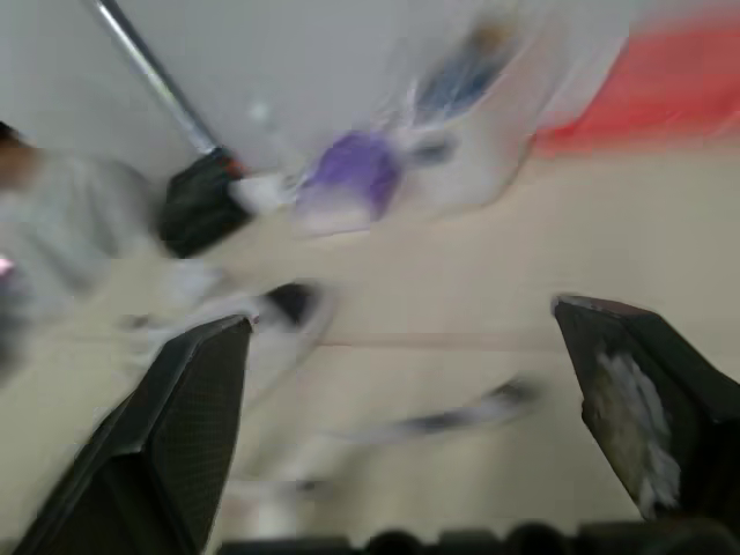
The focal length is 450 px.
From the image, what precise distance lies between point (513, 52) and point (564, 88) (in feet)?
0.223

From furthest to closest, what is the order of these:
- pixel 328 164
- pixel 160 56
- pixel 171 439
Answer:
pixel 160 56
pixel 328 164
pixel 171 439

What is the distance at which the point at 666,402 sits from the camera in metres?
0.064

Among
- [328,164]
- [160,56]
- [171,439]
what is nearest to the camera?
[171,439]

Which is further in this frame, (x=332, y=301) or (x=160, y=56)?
(x=160, y=56)

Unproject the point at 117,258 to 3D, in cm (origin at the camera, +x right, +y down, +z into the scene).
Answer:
(-57.8, -5.6, 101.2)

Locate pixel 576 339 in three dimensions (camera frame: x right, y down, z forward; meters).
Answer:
(0.041, 0.011, 0.091)

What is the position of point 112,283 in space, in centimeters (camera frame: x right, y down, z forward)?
(-45.7, 0.1, 78.7)

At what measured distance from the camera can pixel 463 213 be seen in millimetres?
441

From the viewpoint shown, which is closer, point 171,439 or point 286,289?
point 171,439

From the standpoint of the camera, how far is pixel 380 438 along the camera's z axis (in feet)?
0.881

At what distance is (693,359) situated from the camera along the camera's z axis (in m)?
0.065

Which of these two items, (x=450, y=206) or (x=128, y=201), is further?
(x=128, y=201)

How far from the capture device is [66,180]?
93.4 centimetres

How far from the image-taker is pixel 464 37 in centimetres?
43.8

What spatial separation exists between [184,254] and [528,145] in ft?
1.827

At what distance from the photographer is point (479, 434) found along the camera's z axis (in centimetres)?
24.3

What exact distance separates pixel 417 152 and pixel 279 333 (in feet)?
0.632

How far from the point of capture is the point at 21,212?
34.78 inches

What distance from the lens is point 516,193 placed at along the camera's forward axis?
42.2cm

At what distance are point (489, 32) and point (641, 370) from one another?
17.34 inches

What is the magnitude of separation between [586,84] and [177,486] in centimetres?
50.1

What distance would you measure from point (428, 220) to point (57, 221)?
33.93 inches
